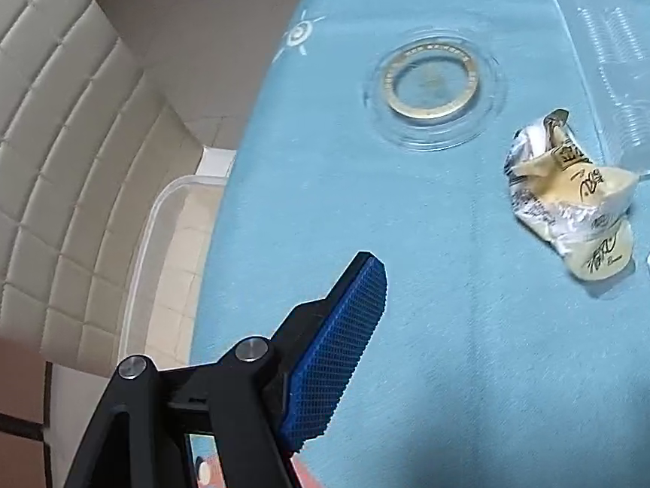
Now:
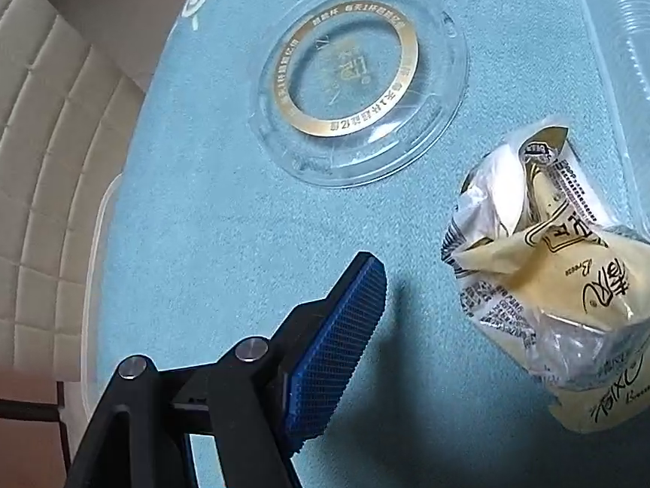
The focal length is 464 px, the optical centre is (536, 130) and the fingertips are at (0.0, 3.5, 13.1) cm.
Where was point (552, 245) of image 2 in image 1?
[563, 163]
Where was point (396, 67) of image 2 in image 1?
[464, 83]
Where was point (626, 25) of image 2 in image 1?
[599, 59]
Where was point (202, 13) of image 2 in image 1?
[307, 44]
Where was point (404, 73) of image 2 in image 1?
[469, 86]
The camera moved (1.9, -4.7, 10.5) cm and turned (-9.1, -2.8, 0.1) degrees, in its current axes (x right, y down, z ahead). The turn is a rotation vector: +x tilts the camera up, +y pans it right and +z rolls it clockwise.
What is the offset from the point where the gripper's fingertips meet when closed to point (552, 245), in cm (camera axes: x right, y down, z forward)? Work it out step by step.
Match in image 1: (563, 163)
Lens distortion: small
Corrected for the turn = (563, 163) rotated by (9.1, 2.8, -0.1) degrees = (586, 89)
Shift in y = 89 - 245 = -156 px
Pixels from centre = 89 - 130 = -41 px
Depth = (focal length * move down - pixels from centre * move ahead) / shift = (464 * (-4.7) - (-41) * 10.5) / (-156) = (-2180.8 - (-430.5)) / (-156) = -1750.3 / (-156) = 11.2 cm
Right of the camera = (x - centre x) * depth / focal length = (552 - 536) * 11.2 / 464 = 0.4 cm
Down from the camera = (y - centre y) * depth / focal length = (245 - 130) * 11.2 / 464 = 2.8 cm
From the fingertips = (right, down, depth) - fingertips = (0.4, 2.8, 11.2) - (0.0, 3.5, 13.1) = (0.4, -0.7, -1.9) cm
If I closed now, would that point be between the fingertips? maybe
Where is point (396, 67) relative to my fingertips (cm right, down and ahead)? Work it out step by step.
Match in image 1: (464, 83)
Lens distortion: small
Corrected for the turn = (464, 83) rotated by (9.1, 2.8, -0.1) degrees = (485, 7)
Shift in x = 485 - 396 = 89 px
Pixels from centre = 485 - 536 = -51 px
Depth = (focal length * move right - pixels from centre * move ahead) / shift = (464 * 1.9 - (-51) * 10.5) / 89 = (881.6 - (-535.5)) / 89 = 1417.1 / 89 = 15.9 cm
Right of the camera ≈ -5.0 cm
Down from the camera ≈ -2.3 cm
From the fingertips = (right, down, depth) - fingertips = (-5.0, -2.3, 15.9) - (0.0, 3.5, 13.1) = (-5.0, -5.8, 2.8) cm
If I closed now, would that point be between the fingertips? no
